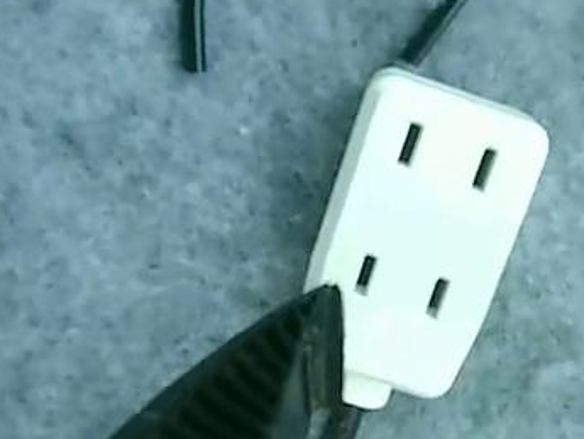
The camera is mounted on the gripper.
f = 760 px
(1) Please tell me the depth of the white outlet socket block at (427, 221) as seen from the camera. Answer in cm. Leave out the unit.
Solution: 11.9
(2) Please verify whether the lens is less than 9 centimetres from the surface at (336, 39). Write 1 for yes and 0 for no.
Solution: 0
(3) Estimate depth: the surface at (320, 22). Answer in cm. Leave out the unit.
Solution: 12.8
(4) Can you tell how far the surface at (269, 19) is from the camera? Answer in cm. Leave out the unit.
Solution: 12.8
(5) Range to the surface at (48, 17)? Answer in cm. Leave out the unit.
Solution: 12.9
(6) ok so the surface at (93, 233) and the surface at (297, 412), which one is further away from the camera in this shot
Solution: surface at (93, 233)
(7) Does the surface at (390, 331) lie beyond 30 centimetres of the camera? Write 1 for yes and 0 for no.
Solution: 0
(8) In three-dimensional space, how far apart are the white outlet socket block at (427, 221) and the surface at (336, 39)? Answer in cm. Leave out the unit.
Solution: 3.5
